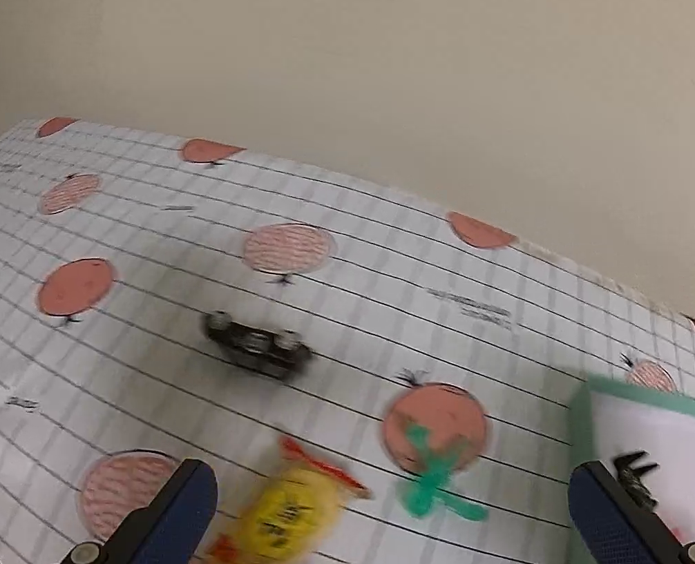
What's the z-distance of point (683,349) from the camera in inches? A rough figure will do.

Somewhere near 12 inches.

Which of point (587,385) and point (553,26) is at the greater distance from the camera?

Probably point (553,26).

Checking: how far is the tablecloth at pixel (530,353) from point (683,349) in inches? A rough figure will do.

They're about 7 inches apart.

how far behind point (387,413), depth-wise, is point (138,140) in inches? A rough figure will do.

Around 8 inches deeper.

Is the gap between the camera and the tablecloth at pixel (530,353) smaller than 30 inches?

yep

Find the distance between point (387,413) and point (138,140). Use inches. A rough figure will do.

Close to 16 inches.

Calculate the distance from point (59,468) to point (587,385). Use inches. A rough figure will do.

Roughly 13 inches.

